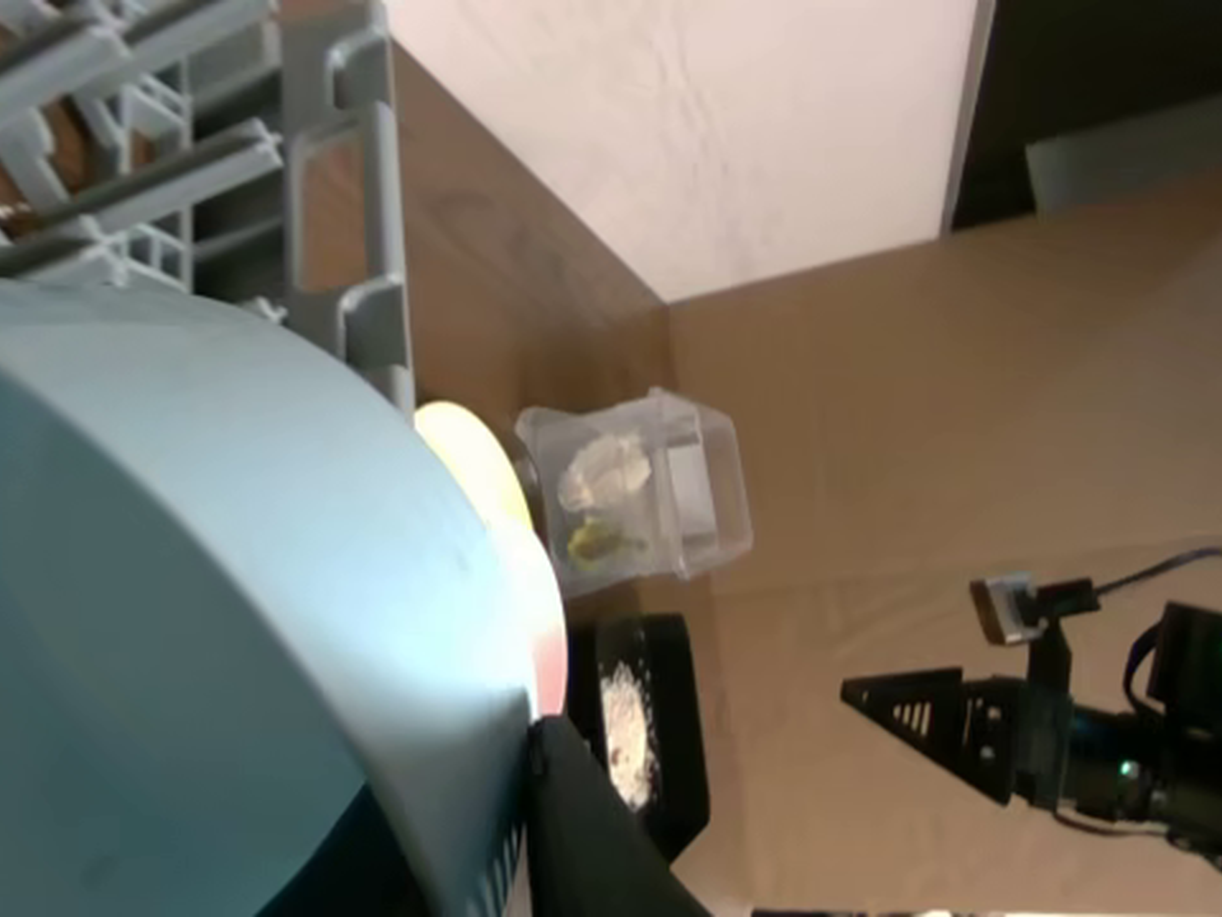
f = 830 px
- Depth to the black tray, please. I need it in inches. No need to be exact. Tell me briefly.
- I'd say 31 in.
